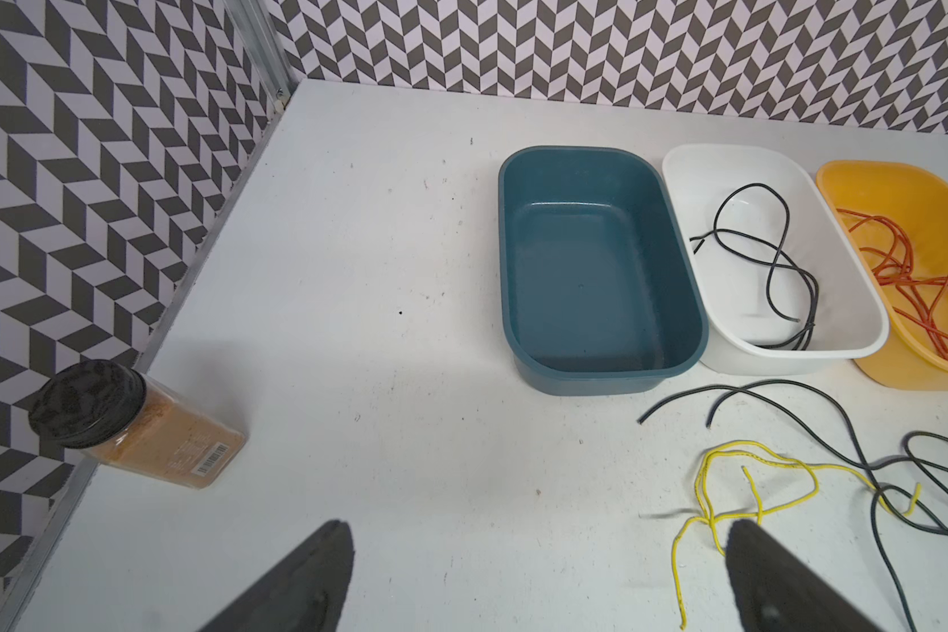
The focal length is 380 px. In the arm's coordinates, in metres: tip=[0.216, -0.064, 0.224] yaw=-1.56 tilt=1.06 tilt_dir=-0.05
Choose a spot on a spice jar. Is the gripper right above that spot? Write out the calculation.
Spice jar: at (103, 410)
Where the gripper would land: (489, 576)
Offset right in the picture ≈ -0.213 m
Offset up in the picture ≈ 0.067 m
Picture right, in the arm's axes = (cos(yaw), sin(yaw)) = (cos(-1.56), sin(-1.56)) = (0.011, -1.000)
Picture up, in the arm's axes = (-sin(yaw), cos(yaw)) = (1.000, 0.011)
Move = offset right · picture right + offset up · picture up = -0.213 · (0.011, -1.000) + 0.067 · (1.000, 0.011) = (0.065, 0.214) m
New position = tip + move = (0.216, -0.064) + (0.065, 0.214) = (0.281, 0.150) m
Distance to move = √(0.065² + 0.214²) = 0.224 m
Lined up (within 0.02 m)? 0.224 ≥ 0.02, so no
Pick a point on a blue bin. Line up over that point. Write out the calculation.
Blue bin: at (604, 313)
Where the gripper would land: (489, 576)
Offset right in the picture ≈ 0.105 m
Offset up in the picture ≈ 0.208 m
Picture right, in the arm's axes = (cos(yaw), sin(yaw)) = (cos(-1.56), sin(-1.56)) = (0.011, -1.000)
Picture up, in the arm's axes = (-sin(yaw), cos(yaw)) = (1.000, 0.011)
Move = offset right · picture right + offset up · picture up = 0.105 · (0.011, -1.000) + 0.208 · (1.000, 0.011) = (0.209, -0.103) m
New position = tip + move = (0.216, -0.064) + (0.209, -0.103) = (0.425, -0.167) m
Distance to move = √(0.209² + (-0.103)²) = 0.233 m
Lined up already (within 0.02 m)? 0.233 ≥ 0.02, so no
